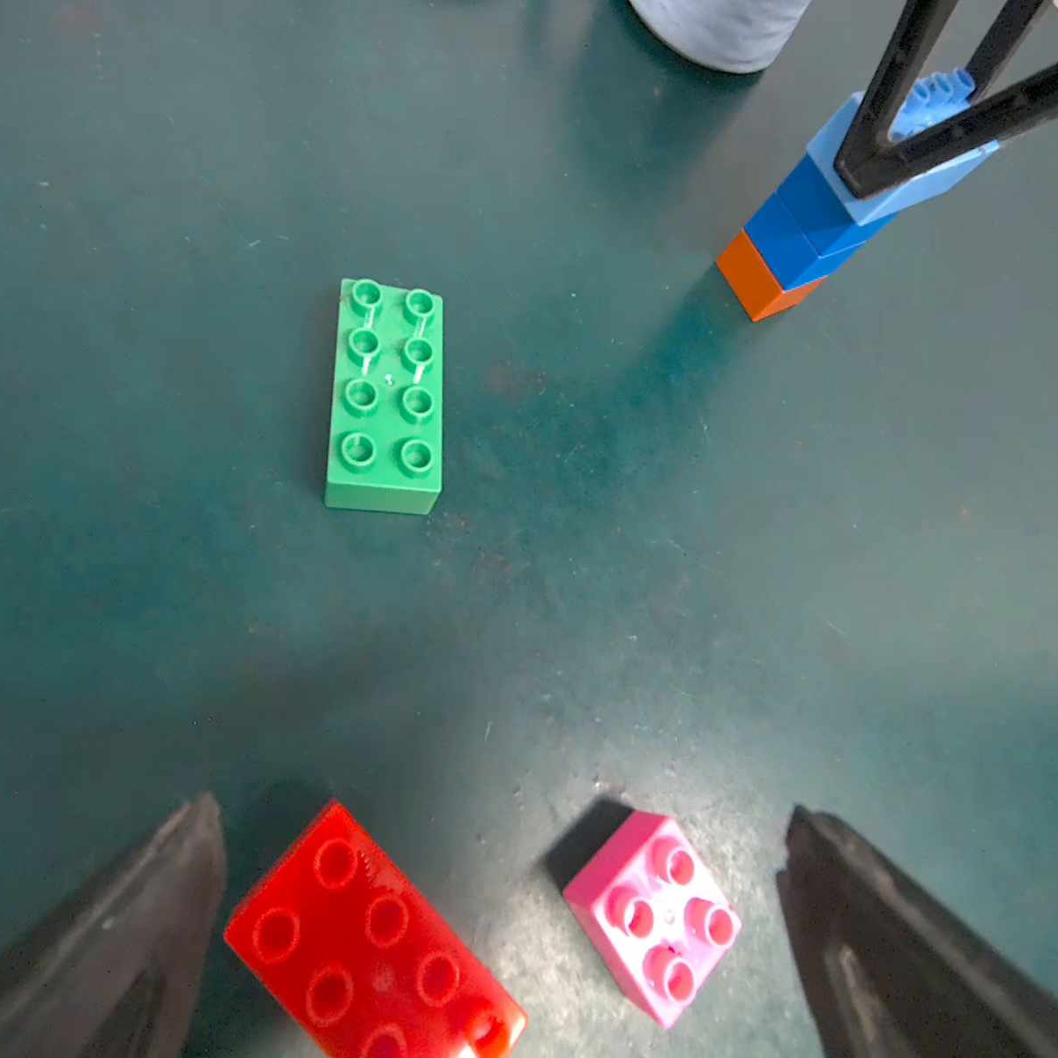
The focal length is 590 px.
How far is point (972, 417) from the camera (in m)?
0.274
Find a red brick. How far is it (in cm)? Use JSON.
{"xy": [372, 934], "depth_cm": 12.6}
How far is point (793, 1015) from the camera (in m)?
0.166
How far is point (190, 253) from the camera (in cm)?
18.7
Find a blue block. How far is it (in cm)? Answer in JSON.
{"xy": [802, 239], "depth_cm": 22.3}
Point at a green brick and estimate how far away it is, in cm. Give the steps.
Location: (383, 392)
Endpoints: (382, 511), (396, 287)
Size in the image = sqrt((396 - 382)^2 + (511 - 287)^2) = 224 px
Real size: about 6.6 cm
Depth = focal length * real size / size in the image = 590 * 6.6 / 224 = 17.4 cm
